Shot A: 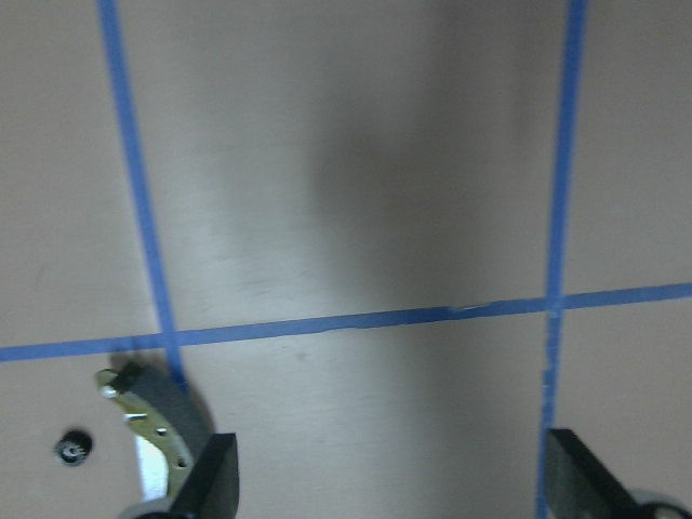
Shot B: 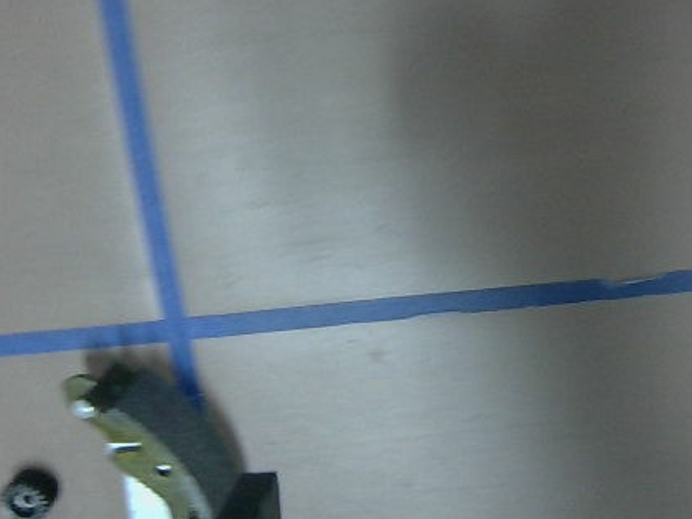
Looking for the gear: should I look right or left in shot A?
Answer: left
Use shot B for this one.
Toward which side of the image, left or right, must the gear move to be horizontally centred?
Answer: right
